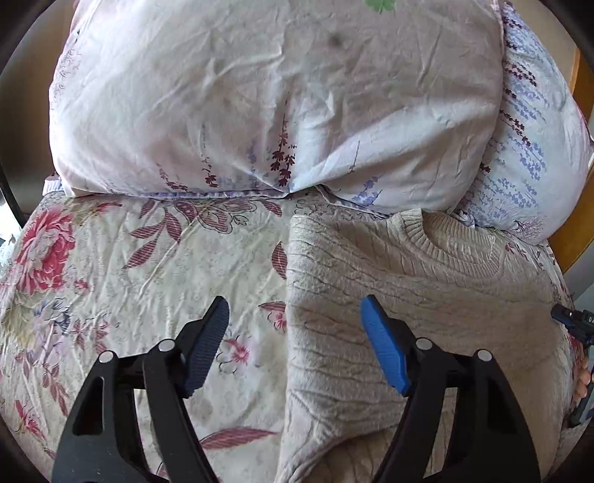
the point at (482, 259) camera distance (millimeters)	233
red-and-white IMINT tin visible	0
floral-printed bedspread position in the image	(130, 268)
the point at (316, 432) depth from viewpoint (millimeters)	88
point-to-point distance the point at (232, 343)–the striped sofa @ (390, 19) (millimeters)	not in this picture
